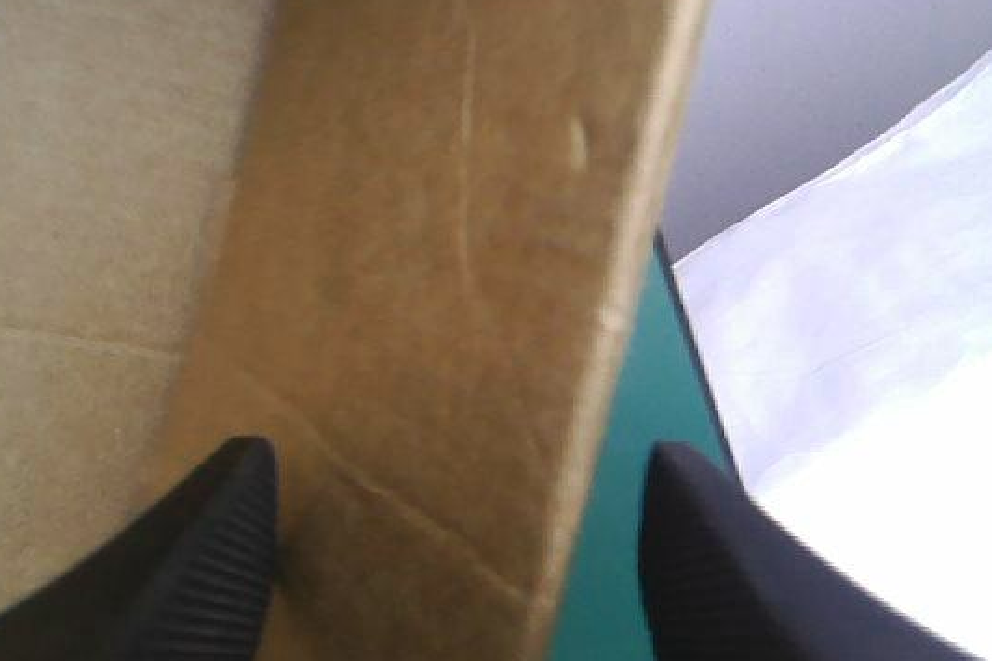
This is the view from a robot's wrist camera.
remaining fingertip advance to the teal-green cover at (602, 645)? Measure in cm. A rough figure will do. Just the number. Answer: 7
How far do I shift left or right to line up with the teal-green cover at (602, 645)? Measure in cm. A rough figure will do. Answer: right by 3
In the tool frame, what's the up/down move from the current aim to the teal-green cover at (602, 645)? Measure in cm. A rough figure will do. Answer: down by 9
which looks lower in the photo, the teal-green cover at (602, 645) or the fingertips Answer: the teal-green cover at (602, 645)
